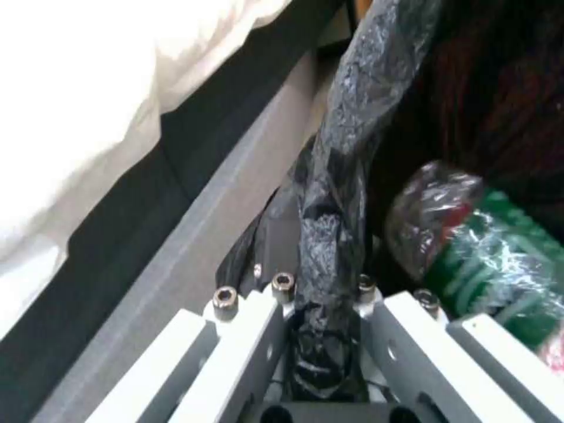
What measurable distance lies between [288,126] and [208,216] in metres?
0.303

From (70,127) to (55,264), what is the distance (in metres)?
0.105

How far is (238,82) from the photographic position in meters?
0.544

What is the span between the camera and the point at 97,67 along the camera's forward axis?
0.955ft

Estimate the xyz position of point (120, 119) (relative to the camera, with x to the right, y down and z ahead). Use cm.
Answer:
(-18.1, -7.9, 31.4)

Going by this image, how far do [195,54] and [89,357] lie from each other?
1.086 feet

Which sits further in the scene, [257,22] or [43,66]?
[257,22]

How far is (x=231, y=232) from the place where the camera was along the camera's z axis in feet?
1.669

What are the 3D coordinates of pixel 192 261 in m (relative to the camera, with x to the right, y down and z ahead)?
(-0.142, 0.055, 0.445)

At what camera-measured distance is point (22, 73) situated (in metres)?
0.246

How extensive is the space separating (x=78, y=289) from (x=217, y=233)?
0.200 meters

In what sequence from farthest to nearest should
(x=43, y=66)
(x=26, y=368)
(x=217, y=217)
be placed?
(x=217, y=217)
(x=26, y=368)
(x=43, y=66)

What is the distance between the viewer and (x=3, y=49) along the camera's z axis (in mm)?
238

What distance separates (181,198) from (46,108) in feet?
0.722

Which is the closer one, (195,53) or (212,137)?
(195,53)

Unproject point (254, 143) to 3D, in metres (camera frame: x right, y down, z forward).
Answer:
(-0.058, -0.105, 0.568)

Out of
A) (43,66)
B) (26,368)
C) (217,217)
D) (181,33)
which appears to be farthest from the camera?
(217,217)

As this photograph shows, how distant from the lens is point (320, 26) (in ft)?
2.623

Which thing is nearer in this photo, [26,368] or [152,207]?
[26,368]

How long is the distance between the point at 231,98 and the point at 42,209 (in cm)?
34.0

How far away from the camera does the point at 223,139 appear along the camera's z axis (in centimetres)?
52.7

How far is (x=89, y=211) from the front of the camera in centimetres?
32.7

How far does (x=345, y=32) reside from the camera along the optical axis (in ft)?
3.154
